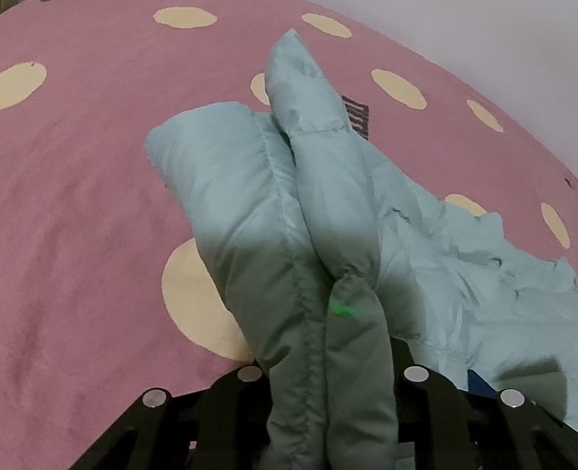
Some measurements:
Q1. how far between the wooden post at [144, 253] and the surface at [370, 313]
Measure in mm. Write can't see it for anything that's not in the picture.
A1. can't see it

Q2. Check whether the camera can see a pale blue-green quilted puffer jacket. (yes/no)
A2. Yes

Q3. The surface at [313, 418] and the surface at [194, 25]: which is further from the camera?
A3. The surface at [194, 25]

